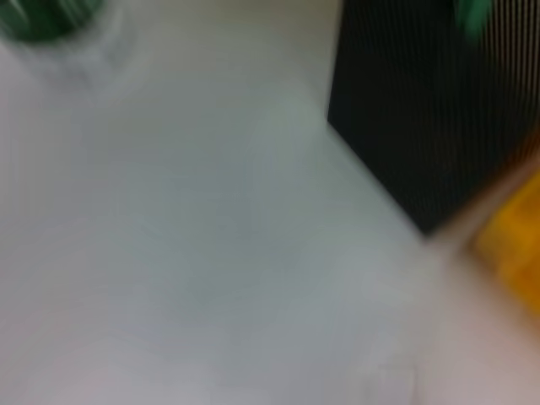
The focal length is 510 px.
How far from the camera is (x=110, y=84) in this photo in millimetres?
260

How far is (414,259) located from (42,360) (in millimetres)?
169

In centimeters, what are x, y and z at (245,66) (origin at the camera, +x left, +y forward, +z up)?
(1.5, 26.2, 7.0)

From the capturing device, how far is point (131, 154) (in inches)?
9.84

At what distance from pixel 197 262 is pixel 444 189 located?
113 mm

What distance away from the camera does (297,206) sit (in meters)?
0.240

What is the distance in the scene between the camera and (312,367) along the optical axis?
0.219 meters

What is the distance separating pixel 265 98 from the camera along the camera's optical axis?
0.257 meters

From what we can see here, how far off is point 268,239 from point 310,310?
37 millimetres

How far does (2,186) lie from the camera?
9.72 inches

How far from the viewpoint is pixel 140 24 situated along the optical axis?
0.885 feet

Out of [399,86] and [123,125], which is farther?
[123,125]

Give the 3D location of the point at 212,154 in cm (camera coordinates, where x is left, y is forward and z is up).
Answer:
(3.1, 24.9, 2.4)

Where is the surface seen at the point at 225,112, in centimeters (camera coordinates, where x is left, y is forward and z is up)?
(2.5, 25.5, 4.5)

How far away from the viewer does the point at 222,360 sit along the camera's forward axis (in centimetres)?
22.1

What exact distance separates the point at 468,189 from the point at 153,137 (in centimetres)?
15.1

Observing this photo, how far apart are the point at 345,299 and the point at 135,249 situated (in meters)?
0.099

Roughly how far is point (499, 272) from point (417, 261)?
36 millimetres

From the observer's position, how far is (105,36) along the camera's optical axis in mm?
234

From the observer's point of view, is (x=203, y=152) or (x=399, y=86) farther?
(x=203, y=152)
